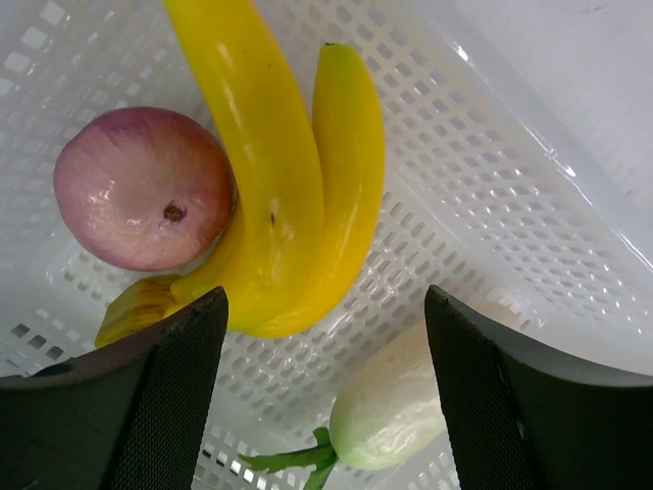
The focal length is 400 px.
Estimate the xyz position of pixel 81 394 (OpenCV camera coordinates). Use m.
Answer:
(-0.039, 0.024, 0.062)

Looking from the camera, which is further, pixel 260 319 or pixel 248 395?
pixel 248 395

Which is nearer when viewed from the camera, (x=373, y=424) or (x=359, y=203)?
(x=359, y=203)

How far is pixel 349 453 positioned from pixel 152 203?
166 millimetres

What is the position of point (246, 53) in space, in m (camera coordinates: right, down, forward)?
(-0.026, -0.063, 0.132)

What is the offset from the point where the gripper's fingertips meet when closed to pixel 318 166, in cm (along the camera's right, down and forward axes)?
(-0.1, -4.9, 1.2)

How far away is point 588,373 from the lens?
0.070 m

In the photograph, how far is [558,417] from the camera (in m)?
0.063

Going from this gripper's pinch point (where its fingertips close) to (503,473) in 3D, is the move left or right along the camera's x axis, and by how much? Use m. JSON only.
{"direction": "right", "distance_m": 0.040}

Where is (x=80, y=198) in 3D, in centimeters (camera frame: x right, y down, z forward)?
(-9.7, -1.8, 15.6)

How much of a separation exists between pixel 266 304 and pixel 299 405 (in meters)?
0.119

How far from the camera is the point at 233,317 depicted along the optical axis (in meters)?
0.184

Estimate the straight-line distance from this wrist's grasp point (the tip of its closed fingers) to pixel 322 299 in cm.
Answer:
4.3

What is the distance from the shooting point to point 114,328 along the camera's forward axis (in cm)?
19.6

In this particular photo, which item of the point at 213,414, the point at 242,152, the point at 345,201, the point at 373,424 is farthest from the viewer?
the point at 213,414

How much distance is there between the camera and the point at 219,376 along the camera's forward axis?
248 mm

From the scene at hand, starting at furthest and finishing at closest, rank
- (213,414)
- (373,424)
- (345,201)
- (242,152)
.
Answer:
(213,414), (373,424), (345,201), (242,152)

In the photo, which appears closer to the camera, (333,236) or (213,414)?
(333,236)

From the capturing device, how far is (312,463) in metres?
0.230

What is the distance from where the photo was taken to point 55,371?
75mm

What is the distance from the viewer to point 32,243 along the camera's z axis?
0.206m

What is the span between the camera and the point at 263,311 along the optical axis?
0.180 metres

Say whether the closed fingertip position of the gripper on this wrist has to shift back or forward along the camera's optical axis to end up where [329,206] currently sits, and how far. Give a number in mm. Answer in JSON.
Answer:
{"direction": "forward", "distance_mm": 28}

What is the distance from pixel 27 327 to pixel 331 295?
163 mm

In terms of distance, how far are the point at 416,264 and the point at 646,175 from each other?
0.505 feet

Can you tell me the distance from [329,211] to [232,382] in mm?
139

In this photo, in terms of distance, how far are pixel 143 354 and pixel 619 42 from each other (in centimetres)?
29.1
